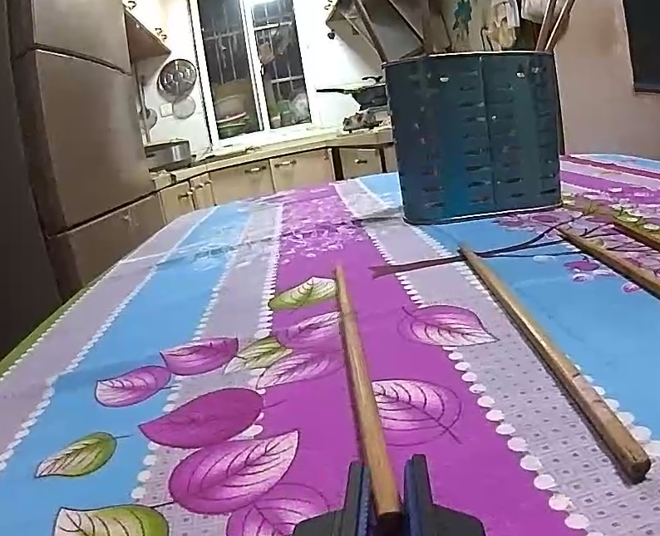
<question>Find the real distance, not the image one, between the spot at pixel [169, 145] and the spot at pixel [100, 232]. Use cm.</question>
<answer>Somewhere around 215.8 cm.</answer>
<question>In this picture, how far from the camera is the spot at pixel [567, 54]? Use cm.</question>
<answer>Somewhere near 151.3 cm.</answer>
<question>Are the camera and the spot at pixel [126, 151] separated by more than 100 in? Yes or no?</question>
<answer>No.</answer>
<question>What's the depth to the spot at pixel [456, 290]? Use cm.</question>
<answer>About 26.5 cm from the camera.</answer>
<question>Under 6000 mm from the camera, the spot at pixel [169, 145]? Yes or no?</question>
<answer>Yes.</answer>
